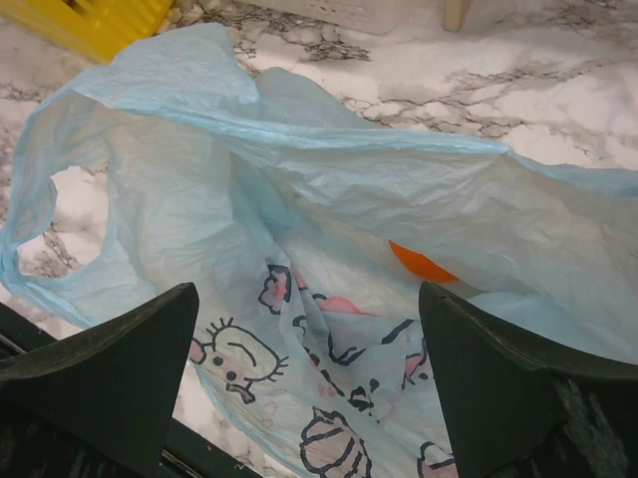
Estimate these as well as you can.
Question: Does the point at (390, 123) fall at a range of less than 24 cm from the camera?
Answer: no

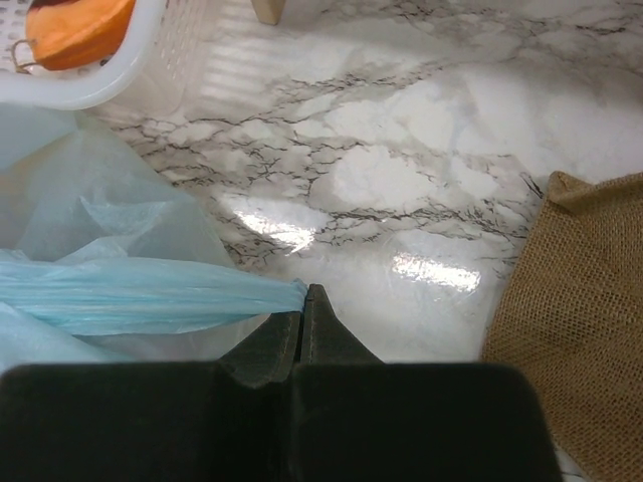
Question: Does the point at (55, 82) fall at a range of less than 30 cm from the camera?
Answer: yes

